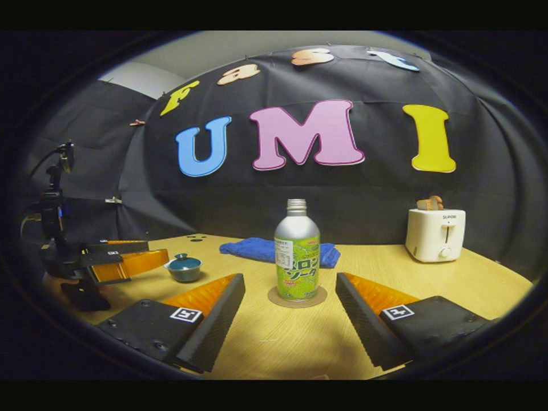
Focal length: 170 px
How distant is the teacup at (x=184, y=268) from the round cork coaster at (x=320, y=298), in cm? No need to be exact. 27 cm
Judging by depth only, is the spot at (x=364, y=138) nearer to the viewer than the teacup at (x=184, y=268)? nope
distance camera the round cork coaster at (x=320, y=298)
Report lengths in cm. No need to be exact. 24 cm
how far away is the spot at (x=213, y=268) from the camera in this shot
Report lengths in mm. 385 mm
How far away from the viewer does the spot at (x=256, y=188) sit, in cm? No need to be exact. 62 cm
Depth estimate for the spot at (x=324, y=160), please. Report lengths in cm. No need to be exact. 52 cm
